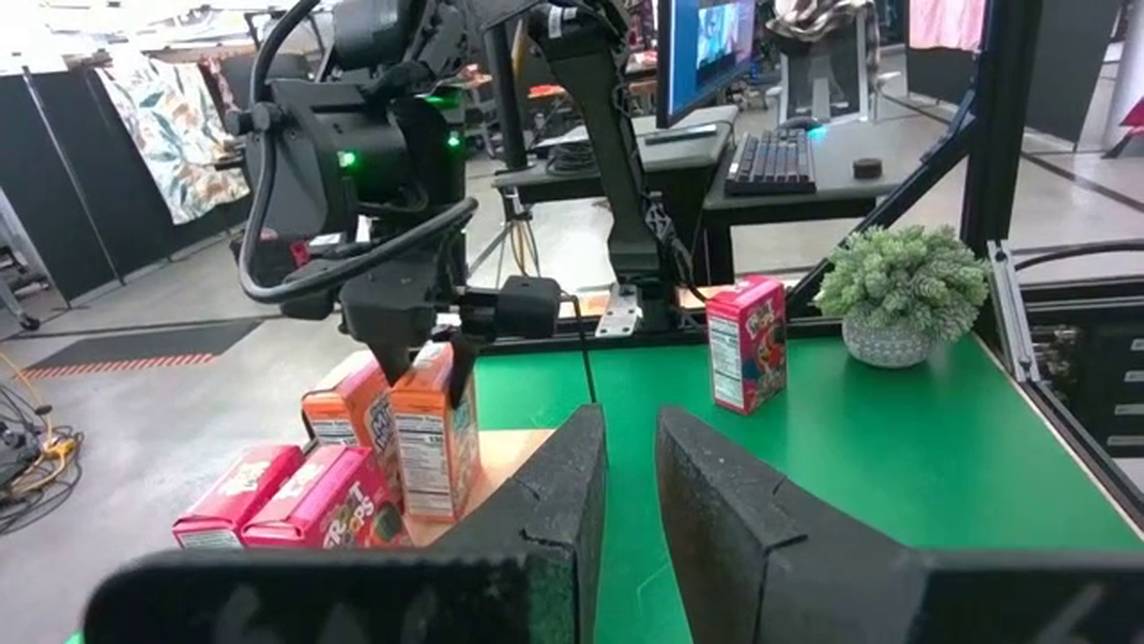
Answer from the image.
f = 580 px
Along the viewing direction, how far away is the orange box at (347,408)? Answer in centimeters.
42.5 cm
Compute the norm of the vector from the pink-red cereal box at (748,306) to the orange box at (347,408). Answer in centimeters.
36.3 cm
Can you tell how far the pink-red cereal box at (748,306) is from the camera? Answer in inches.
21.7 in
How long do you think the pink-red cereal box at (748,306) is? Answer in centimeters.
13.6 cm
